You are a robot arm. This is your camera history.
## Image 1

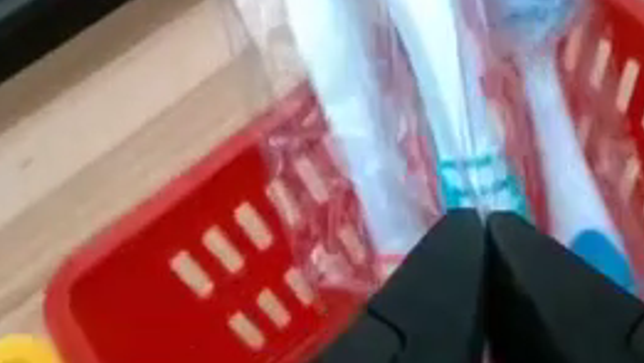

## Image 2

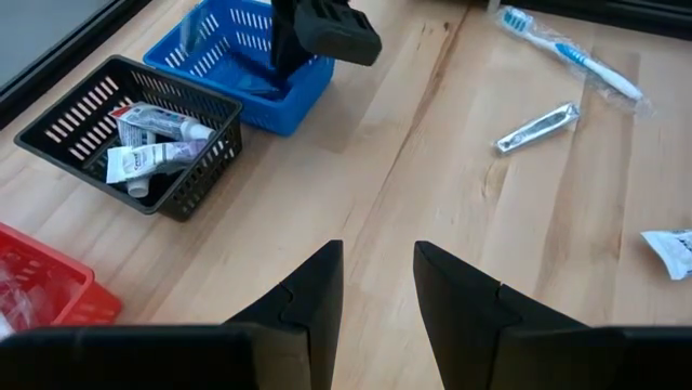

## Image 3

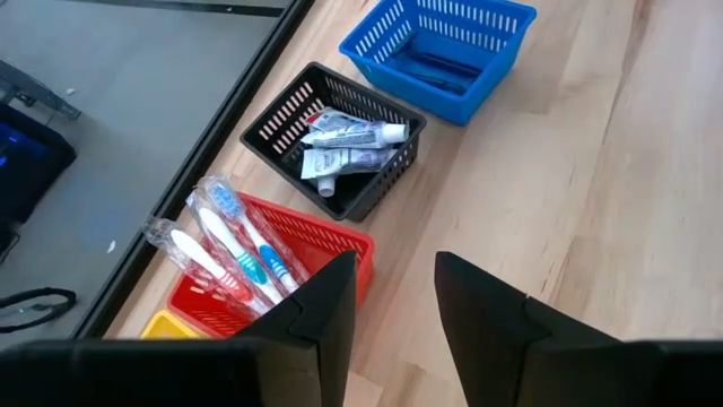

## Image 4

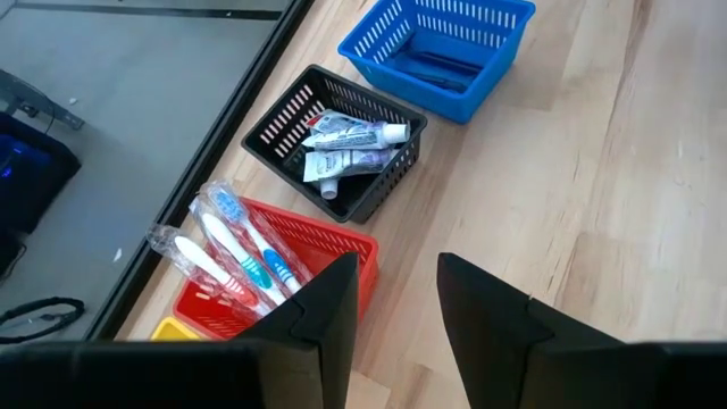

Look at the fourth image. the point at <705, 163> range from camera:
27.1cm
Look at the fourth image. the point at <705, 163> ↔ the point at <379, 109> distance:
25.8cm
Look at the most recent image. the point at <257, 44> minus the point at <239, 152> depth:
151.3cm
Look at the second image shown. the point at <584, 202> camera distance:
28.2cm
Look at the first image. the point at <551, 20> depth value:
13.6cm
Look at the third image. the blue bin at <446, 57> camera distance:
39.1cm
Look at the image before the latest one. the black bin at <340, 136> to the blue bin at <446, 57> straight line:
15.4cm
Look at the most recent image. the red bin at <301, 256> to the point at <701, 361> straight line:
32.6cm
